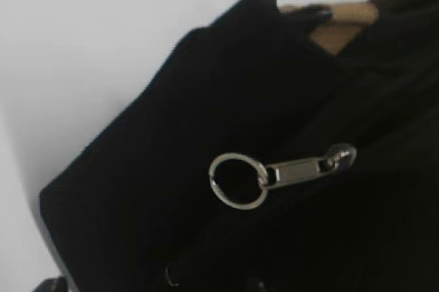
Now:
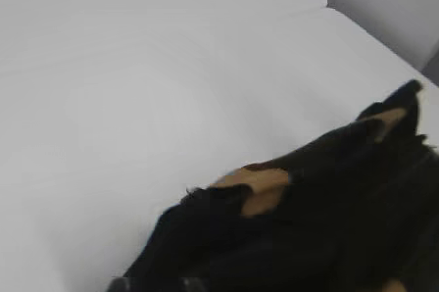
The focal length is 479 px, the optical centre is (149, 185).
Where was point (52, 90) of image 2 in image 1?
out of view
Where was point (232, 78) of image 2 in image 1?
out of view
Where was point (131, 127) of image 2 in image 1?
out of view
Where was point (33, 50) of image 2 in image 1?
out of view
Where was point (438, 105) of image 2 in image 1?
out of view
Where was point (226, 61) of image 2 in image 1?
out of view
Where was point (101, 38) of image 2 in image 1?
out of view
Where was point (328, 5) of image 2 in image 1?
out of view
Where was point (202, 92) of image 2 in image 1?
out of view
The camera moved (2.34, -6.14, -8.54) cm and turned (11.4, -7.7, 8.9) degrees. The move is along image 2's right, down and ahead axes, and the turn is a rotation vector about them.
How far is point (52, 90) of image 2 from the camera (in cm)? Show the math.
In image 1: out of view, so can't triangulate
Depth ≈ 44.7 cm
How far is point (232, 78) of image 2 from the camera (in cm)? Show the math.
In image 1: out of view, so can't triangulate
Depth ≈ 51.1 cm
